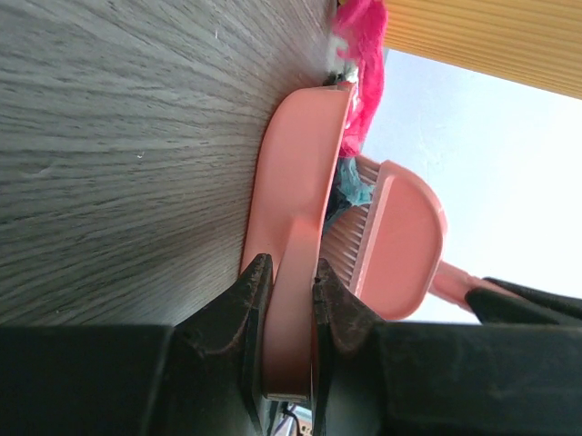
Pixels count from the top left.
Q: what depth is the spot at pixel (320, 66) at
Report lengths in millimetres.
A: 238 mm
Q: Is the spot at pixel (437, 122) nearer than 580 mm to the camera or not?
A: No
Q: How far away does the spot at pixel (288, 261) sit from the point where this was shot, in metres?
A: 0.126 m
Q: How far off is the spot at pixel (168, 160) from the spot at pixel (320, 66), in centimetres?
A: 16.4 cm
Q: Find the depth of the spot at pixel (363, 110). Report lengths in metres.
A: 0.238 m
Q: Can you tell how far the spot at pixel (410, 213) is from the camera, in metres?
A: 0.231 m
